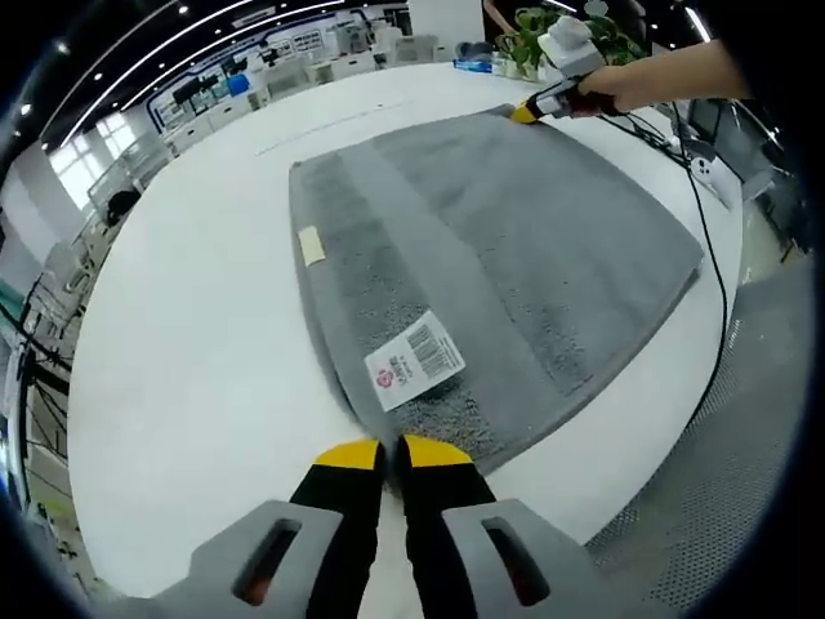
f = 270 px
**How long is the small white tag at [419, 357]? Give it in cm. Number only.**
4.7

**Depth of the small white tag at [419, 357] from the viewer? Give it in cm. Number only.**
13.5

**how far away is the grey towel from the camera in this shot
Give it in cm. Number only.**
18.8

